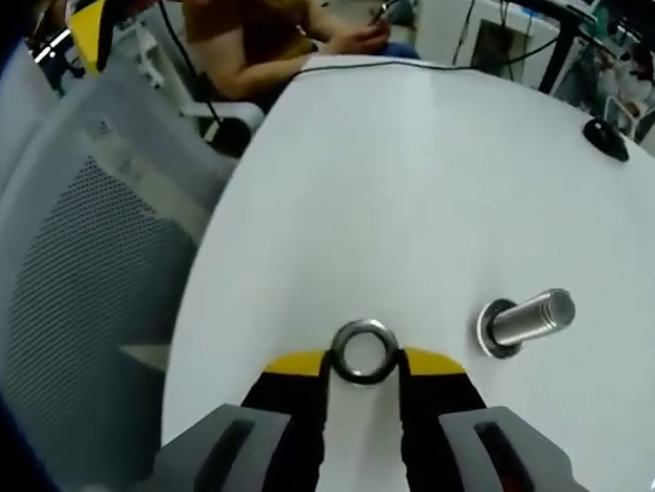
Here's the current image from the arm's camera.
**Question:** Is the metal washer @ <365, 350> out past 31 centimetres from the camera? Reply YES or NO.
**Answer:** NO.

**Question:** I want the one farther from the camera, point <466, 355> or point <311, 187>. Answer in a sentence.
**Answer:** Point <311, 187> sits farther back.

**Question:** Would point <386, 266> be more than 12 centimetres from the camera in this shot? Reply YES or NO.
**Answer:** YES.

